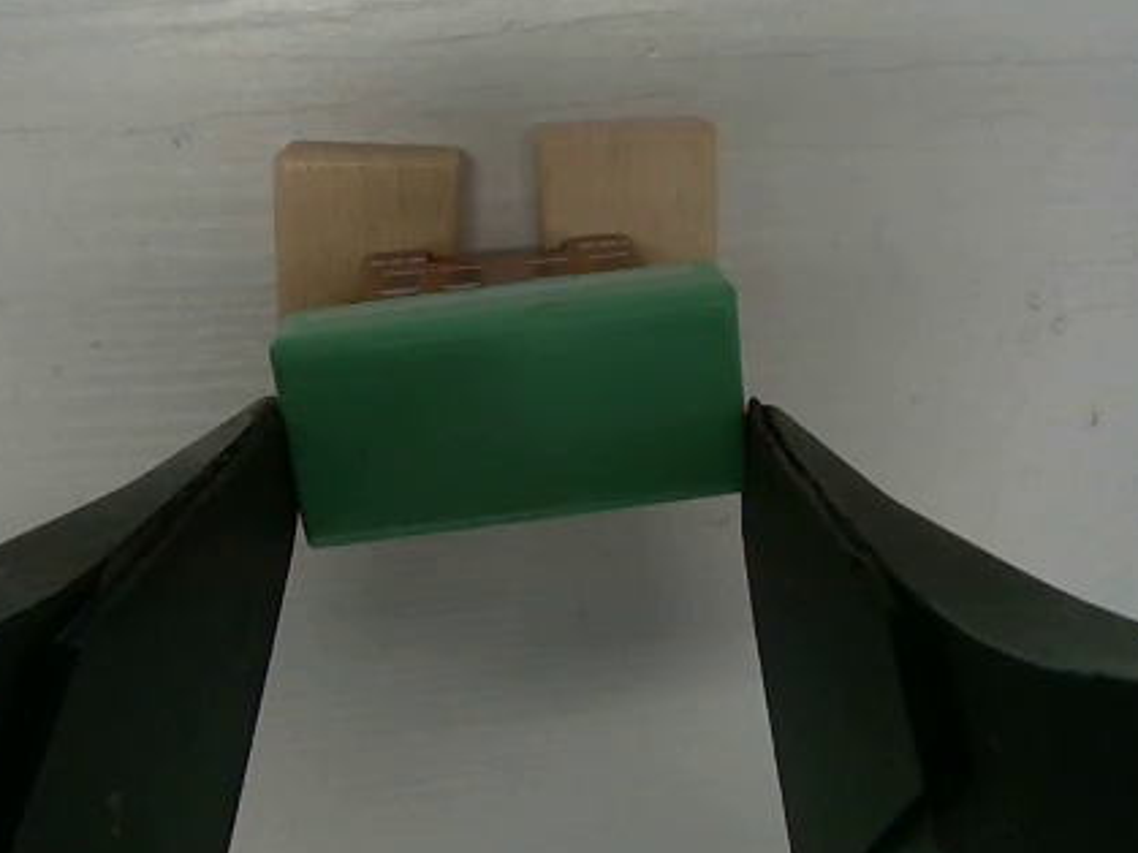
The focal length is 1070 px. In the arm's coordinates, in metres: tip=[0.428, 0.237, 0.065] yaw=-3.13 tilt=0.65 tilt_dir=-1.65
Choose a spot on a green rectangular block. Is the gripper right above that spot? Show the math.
Green rectangular block: at (552, 397)
Spot straight below the gripper: (523, 430)
Offset right in the picture ≈ 0.004 m
Offset up in the picture ≈ 0.007 m
Picture right, in the arm's axes = (cos(yaw), sin(yaw)) = (cos(-3.13), sin(-3.13)) = (-1.000, -0.012)
Picture up, in the arm's axes = (-sin(yaw), cos(yaw)) = (0.012, -1.000)
Move = offset right * picture right + offset up * picture up = 0.004 * (-1.000, -0.012) + 0.007 * (0.012, -1.000) = (-0.004, -0.007) m
New position = tip + move = (0.428, 0.237) + (-0.004, -0.007) = (0.424, 0.230) m
Distance to move = sqrt((-0.004)^2 + (-0.007)^2) = 0.008 m
Lined up (within 0.02 m)? 0.008 < 0.02, so yes
